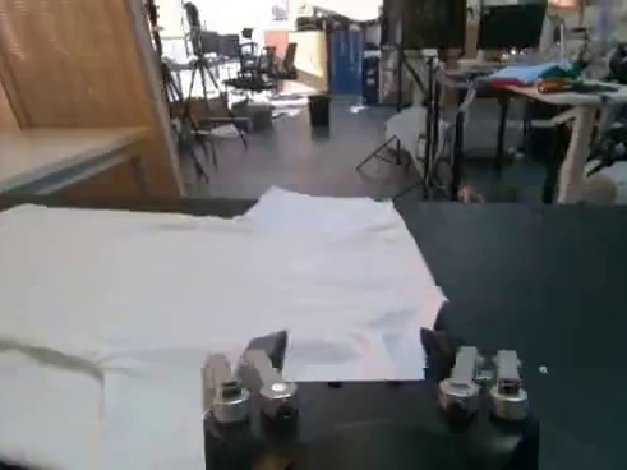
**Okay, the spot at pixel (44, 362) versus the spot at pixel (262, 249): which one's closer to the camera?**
spot at pixel (44, 362)

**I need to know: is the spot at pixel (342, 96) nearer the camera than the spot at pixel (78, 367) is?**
No

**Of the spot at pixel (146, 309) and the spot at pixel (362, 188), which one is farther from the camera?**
spot at pixel (362, 188)

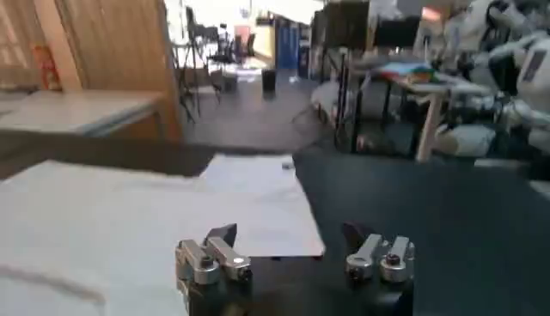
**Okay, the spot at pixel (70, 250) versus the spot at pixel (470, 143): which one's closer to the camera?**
spot at pixel (70, 250)

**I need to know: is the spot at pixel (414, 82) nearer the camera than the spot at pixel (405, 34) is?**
Yes

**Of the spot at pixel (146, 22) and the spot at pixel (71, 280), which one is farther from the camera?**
spot at pixel (146, 22)

